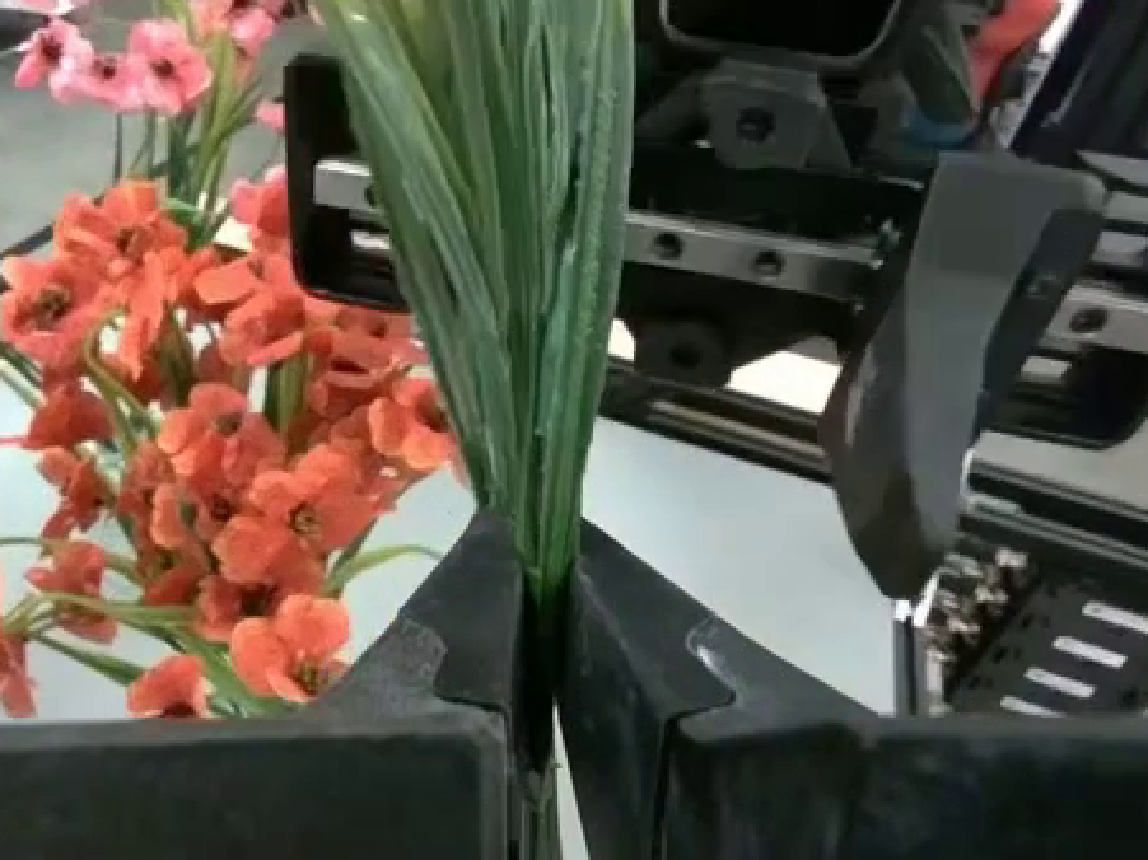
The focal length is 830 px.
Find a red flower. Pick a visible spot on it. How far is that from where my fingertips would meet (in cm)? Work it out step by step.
Where the fingertips would meet: at (535, 554), depth ≈ 11.0 cm
Red flower: at (283, 647), depth ≈ 18.9 cm
Ahead = object depth - fingertip depth = 18.9 - 11.0 = 7.9 cm
Right of the fingertips ≈ -5.0 cm
Down from the fingertips ≈ 3.5 cm
Total distance = √(ahead² + right² + down²) = √(7.9² + (-5.0)² + 3.5²) = 10.0 cm
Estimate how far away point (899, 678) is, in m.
0.515
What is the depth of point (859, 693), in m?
0.504
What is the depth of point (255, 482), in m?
0.200
